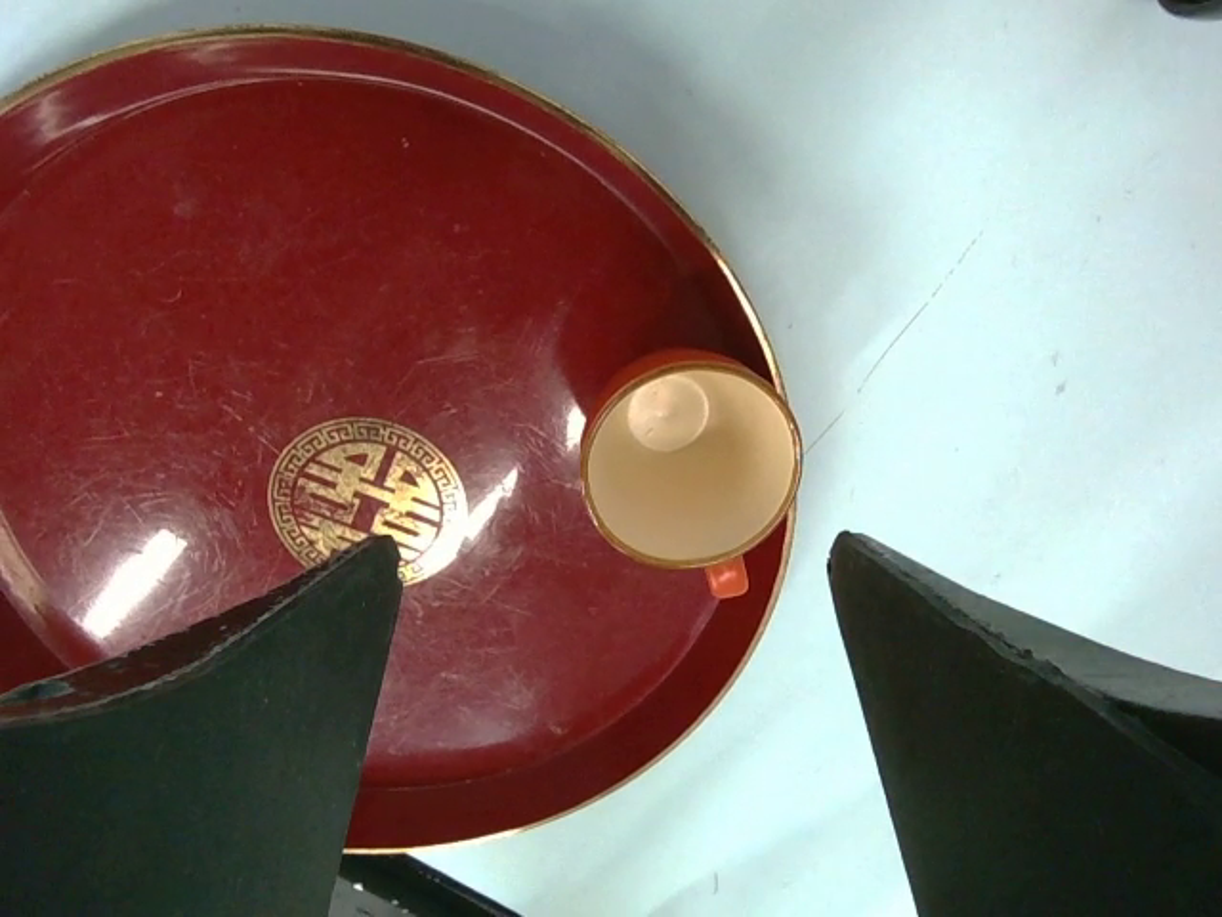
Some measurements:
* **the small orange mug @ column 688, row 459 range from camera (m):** 0.223
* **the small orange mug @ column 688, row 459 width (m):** 0.063
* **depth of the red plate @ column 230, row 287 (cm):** 23.6
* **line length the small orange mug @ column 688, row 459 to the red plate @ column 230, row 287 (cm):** 15.3
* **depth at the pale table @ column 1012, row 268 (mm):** 255
